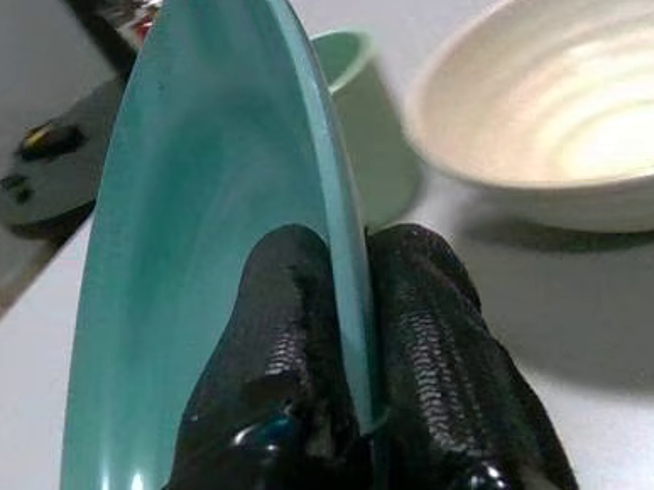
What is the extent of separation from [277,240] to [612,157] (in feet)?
0.818

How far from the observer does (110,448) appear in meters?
0.218

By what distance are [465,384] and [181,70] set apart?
13.9cm

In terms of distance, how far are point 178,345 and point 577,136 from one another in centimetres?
20.1

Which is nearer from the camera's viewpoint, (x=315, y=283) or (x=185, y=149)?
(x=315, y=283)

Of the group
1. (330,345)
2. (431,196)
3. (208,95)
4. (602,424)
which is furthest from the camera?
(431,196)

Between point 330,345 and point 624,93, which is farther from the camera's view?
point 624,93

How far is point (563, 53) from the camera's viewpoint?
12.64 inches

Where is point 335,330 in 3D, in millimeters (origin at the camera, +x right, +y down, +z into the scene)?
(1, 9, 70)

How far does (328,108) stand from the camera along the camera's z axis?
8.5 centimetres

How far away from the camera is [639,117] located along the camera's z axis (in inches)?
11.77

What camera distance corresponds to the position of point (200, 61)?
0.169m

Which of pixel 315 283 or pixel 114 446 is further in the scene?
pixel 114 446

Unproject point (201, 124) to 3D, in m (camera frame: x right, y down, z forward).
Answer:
(-0.034, -0.033, 0.183)

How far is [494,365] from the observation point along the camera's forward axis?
2.61 inches

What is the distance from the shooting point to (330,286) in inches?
2.93

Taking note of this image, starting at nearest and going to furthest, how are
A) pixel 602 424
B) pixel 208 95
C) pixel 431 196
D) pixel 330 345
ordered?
pixel 330 345 < pixel 208 95 < pixel 602 424 < pixel 431 196

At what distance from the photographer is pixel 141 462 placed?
0.215 metres

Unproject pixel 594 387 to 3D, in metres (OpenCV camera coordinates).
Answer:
(0.092, 0.049, 0.245)

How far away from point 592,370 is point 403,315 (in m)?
0.201

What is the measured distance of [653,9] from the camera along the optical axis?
0.305 m

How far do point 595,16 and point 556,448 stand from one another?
11.78 inches

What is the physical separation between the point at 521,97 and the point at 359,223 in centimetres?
26.5
